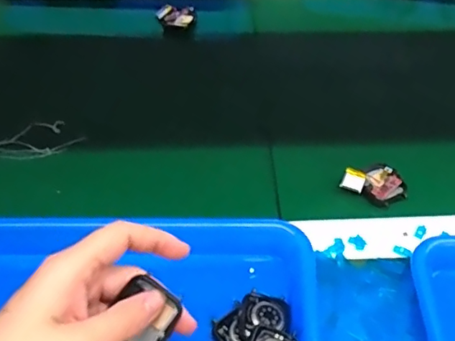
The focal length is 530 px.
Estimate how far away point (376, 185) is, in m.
0.489
